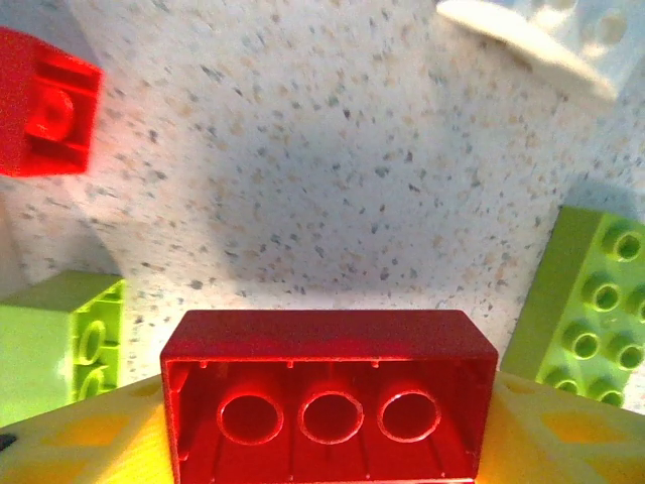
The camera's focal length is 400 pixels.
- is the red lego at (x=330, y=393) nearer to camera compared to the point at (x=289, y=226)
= Yes
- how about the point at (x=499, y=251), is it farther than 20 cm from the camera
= No
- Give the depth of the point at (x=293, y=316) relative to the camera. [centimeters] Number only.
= 8.7
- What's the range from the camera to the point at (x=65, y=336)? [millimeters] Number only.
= 98
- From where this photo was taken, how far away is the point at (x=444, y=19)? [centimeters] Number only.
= 11.9
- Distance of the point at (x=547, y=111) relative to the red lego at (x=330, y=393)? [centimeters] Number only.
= 11.3
